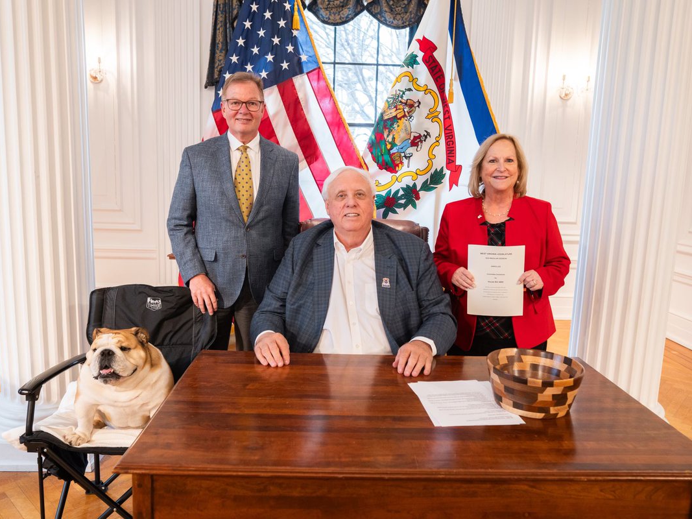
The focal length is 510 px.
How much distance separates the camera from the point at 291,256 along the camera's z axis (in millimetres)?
2074

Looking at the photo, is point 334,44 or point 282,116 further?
point 334,44

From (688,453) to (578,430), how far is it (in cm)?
23

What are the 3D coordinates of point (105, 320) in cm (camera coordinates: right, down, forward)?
(-100, 25, 211)

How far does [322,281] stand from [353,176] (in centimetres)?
44

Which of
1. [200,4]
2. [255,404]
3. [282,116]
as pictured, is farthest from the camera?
[200,4]

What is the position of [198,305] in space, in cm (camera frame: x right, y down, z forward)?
(-64, 20, 223)

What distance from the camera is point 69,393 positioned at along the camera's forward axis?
6.89 ft

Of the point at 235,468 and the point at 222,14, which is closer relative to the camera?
the point at 235,468

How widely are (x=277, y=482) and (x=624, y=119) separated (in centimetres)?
236

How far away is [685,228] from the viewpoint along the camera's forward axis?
489cm

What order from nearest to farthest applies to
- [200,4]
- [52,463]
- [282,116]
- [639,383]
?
[52,463] < [639,383] < [282,116] < [200,4]

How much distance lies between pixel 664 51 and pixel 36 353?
326cm

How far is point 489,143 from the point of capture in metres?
2.16

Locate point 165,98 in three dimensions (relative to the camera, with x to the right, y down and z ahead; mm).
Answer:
(-1793, -1591, 5057)

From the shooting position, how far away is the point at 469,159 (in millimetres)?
3864

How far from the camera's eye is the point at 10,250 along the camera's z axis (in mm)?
2321

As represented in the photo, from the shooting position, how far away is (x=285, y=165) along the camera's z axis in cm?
246

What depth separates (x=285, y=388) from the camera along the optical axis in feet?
4.86

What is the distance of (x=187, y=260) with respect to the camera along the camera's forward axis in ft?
7.53

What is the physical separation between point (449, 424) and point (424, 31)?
352 centimetres

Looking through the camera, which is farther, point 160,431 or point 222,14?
point 222,14

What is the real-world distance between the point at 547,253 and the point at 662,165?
816 millimetres
